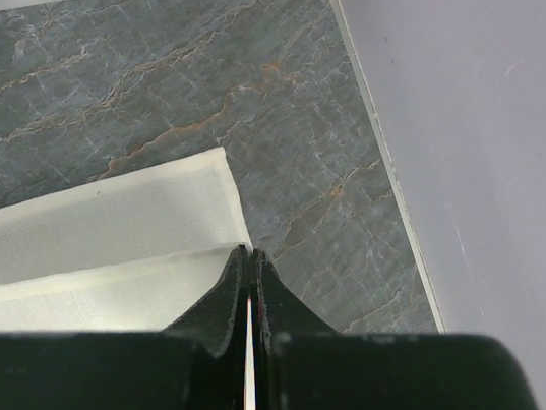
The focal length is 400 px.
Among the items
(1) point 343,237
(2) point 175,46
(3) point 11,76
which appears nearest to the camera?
(3) point 11,76

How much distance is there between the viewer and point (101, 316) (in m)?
0.213

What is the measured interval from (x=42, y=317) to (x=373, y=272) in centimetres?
23.1

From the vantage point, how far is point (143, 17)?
0.239 m

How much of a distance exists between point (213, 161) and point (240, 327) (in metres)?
0.187

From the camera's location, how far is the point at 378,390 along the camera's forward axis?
32 millimetres

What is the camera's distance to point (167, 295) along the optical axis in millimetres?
230

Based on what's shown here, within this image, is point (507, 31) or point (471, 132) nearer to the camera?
point (507, 31)

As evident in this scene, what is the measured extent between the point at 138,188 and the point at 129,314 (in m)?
0.073

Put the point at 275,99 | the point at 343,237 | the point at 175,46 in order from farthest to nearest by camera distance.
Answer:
the point at 343,237 → the point at 275,99 → the point at 175,46

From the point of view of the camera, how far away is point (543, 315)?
30.0cm

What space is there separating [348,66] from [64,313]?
26.0 centimetres

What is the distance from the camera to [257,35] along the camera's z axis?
10.86 inches

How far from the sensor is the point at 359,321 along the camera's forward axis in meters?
0.309

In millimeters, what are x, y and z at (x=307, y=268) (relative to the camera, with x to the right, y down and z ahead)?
(25, 45, 288)

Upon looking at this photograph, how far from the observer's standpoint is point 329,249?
0.298 meters

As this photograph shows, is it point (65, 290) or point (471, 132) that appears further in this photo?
point (471, 132)

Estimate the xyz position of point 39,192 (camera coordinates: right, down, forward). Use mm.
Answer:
(-127, -7, 209)

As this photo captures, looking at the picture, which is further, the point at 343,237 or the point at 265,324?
the point at 343,237

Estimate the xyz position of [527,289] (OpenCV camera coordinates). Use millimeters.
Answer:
(189, 63, 302)

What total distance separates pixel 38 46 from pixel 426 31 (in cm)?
25.6

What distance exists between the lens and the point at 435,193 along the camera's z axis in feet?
1.101
